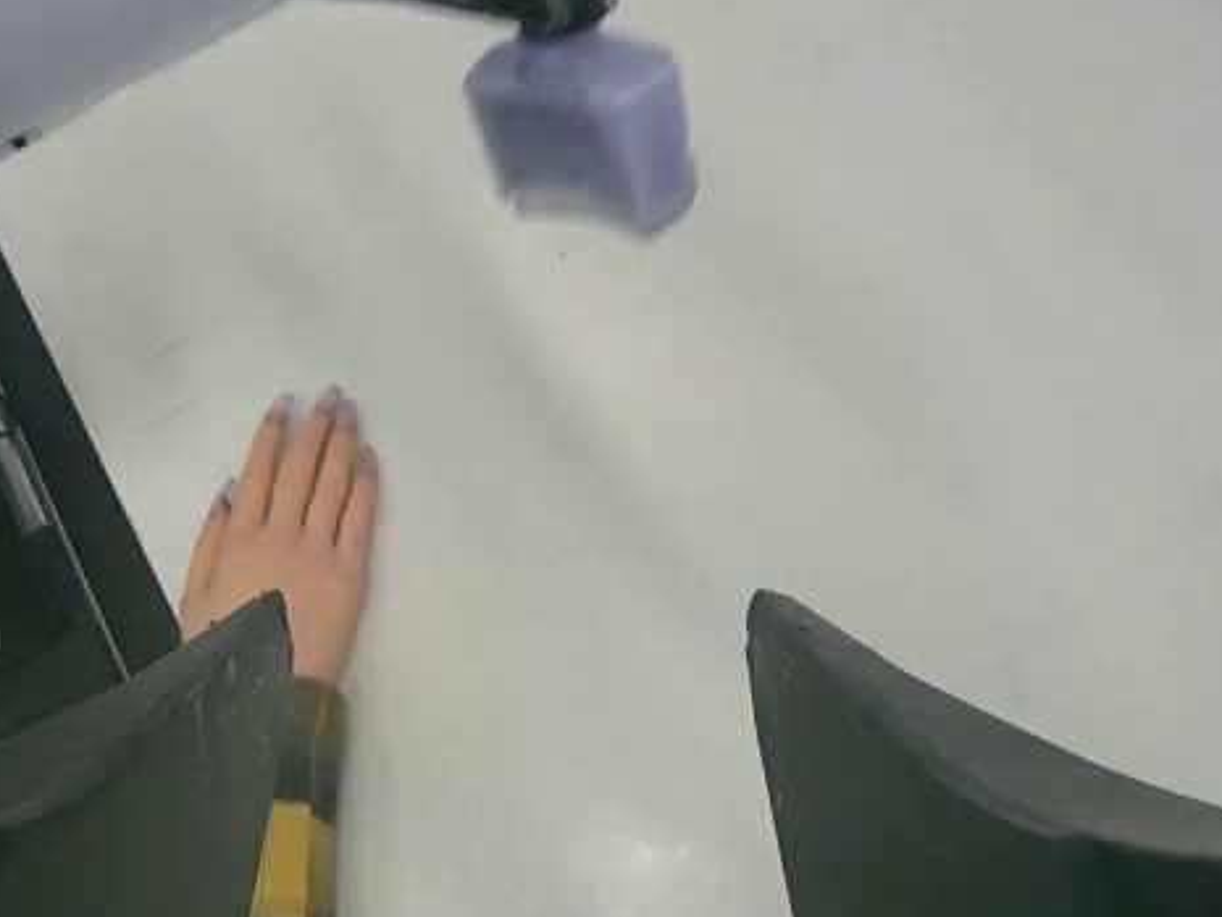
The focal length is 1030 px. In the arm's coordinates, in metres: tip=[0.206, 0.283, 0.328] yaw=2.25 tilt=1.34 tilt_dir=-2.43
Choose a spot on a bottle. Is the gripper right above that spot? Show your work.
Bottle: pixel (579, 116)
Going straight down, the gripper lands at: (628, 862)
Offset right in the picture ≈ 0.013 m, after correcting for the viewing angle (in raw pixels, the point is left of the landing spot)
Offset up in the picture ≈ 0.083 m
Picture right, in the arm's axes = (cos(yaw), sin(yaw)) = (cos(2.25), sin(2.25)) = (-0.628, 0.778)
Picture up, in the arm's axes = (-sin(yaw), cos(yaw)) = (-0.778, -0.628)
Move = offset right × picture right + offset up × picture up = 0.013 × (-0.628, 0.778) + 0.083 × (-0.778, -0.628) = (-0.073, -0.042) m
Target = tip + move = (0.206, 0.283) + (-0.073, -0.042) = (0.133, 0.241) m
Distance to move = √((-0.073)² + (-0.042)²) = 0.084 m
Lined up (within 0.02 m)? 0.084 ≥ 0.02, so no
